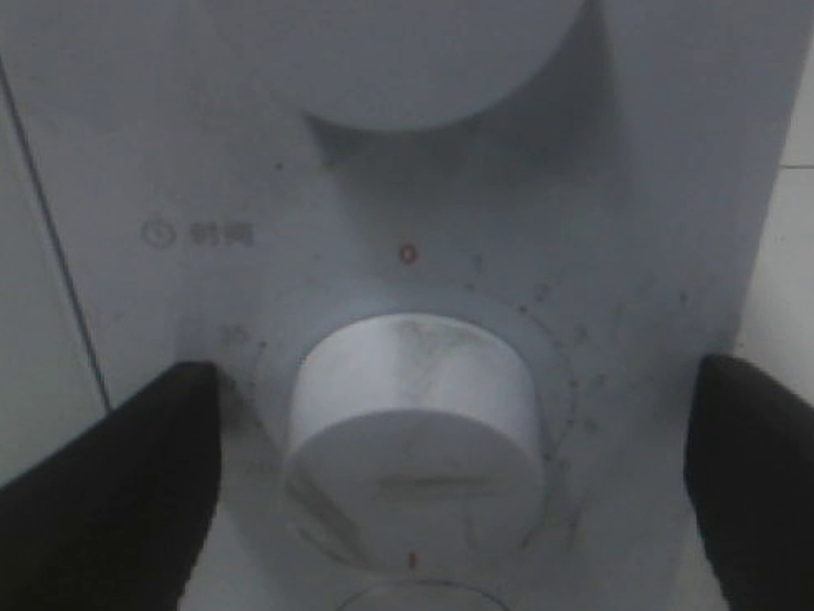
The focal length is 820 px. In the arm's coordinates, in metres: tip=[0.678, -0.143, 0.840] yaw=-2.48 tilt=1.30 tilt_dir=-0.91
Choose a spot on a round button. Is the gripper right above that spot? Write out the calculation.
Round button: pixel (414, 608)
Going straight down, the gripper lands at: (456, 417)
Gap right in the image ≈ -0.006 m
Gap up in the image ≈ 0.001 m
Image right, in the arm's axes = (cos(yaw), sin(yaw)) = (cos(-2.48), sin(-2.48)) = (-0.789, -0.614)
Image up, in the arm's axes = (-sin(yaw), cos(yaw)) = (0.614, -0.789)
Move = gap right · image right + gap up · image up = -0.006 · (-0.789, -0.614) + 0.001 · (0.614, -0.789) = (0.005, 0.003) m
Target = tip + move = (0.678, -0.143) + (0.005, 0.003) = (0.683, -0.140) m
Distance to move = √(0.005² + 0.003²) = 0.006 m
Lined up (within 0.02 m)? 0.006 < 0.02, so yes
